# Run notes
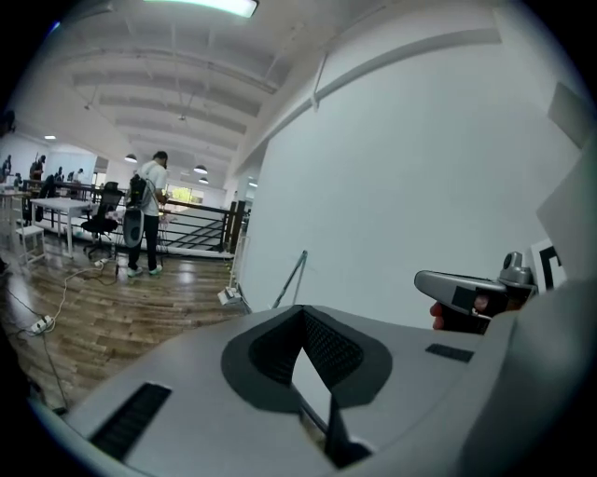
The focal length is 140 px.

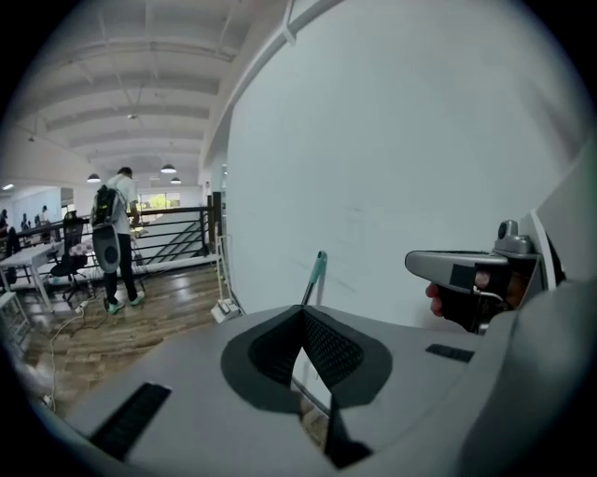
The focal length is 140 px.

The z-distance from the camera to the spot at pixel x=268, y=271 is 68.8 cm.
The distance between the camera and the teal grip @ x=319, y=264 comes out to 39.9 cm.
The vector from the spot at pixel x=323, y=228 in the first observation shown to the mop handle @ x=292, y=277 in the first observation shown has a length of 31.6 cm.
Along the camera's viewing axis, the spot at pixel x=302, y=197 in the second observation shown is 45.6 cm out.
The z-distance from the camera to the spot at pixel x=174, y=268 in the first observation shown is 176.7 cm.
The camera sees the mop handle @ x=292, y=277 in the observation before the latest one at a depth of 75.2 cm.
